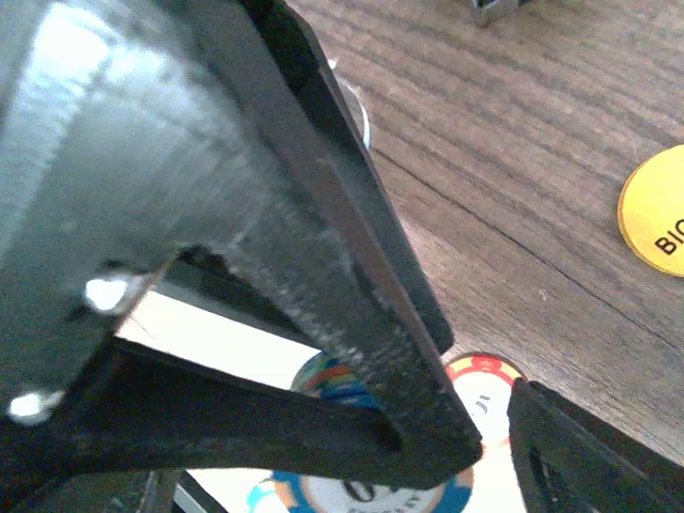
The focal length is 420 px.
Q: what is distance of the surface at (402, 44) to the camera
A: 7.0 inches
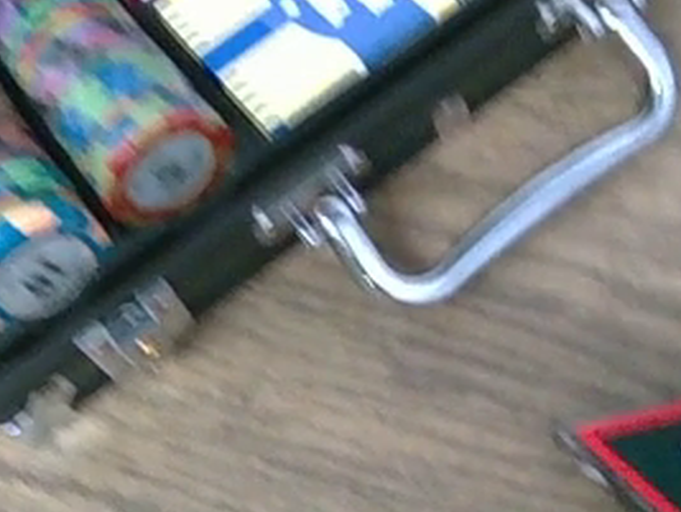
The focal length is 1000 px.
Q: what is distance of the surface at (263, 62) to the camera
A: 11.0 inches
